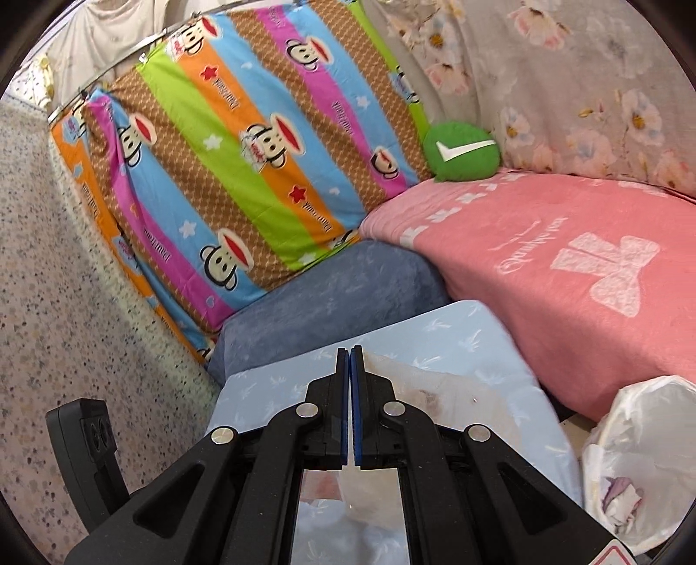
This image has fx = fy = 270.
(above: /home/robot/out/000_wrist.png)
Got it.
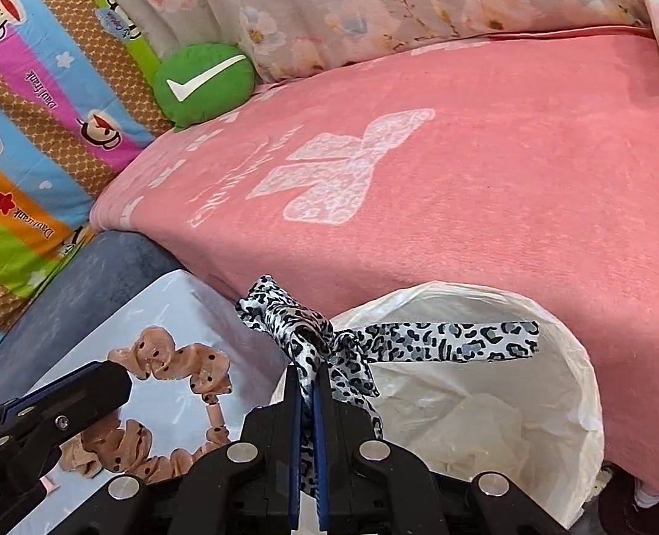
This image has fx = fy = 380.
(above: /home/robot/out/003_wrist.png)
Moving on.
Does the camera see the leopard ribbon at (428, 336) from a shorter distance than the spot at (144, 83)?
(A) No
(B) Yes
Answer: (B)
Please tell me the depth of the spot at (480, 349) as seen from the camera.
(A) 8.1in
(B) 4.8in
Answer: (B)
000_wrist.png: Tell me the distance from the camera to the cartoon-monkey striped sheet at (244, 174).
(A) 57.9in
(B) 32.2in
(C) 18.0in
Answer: (B)
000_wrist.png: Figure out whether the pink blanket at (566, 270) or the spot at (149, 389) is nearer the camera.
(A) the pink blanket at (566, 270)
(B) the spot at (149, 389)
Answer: (A)
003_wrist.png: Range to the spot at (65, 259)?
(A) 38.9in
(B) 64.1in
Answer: (A)
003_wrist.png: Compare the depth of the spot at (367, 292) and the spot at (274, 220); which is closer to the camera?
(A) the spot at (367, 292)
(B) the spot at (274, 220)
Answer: (A)
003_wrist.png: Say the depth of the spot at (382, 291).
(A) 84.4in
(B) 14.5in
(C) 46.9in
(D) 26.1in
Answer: (B)
